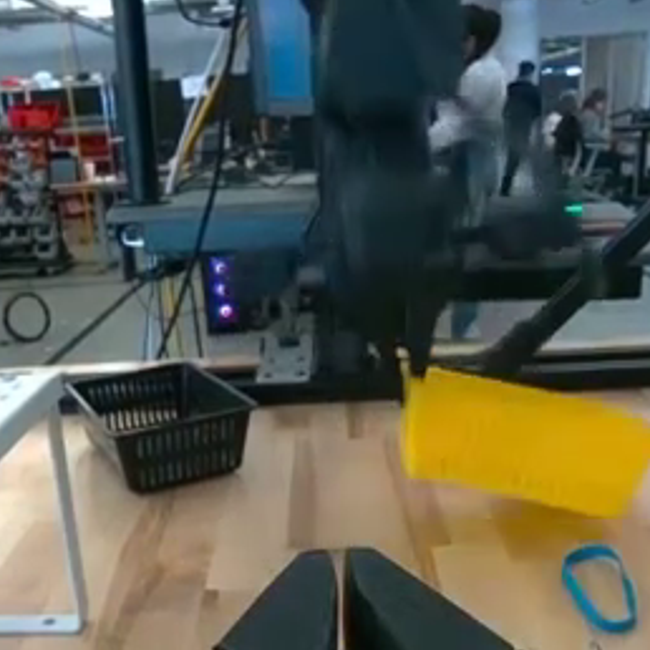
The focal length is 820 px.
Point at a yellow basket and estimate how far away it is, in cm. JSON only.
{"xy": [507, 439], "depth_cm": 48.9}
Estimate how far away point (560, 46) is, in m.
3.426
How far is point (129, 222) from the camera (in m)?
1.192
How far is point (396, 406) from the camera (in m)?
0.736
